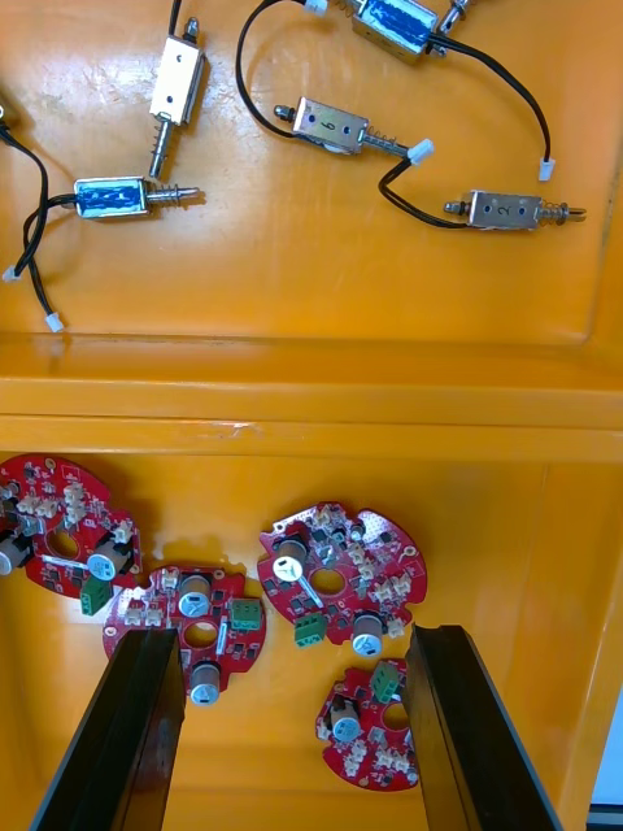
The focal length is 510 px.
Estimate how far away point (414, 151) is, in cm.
18.0
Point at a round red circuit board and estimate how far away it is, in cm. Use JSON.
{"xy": [42, 500], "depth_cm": 26.2}
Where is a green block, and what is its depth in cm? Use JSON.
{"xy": [94, 595], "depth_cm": 26.4}
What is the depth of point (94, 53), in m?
0.213
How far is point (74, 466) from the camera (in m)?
0.250
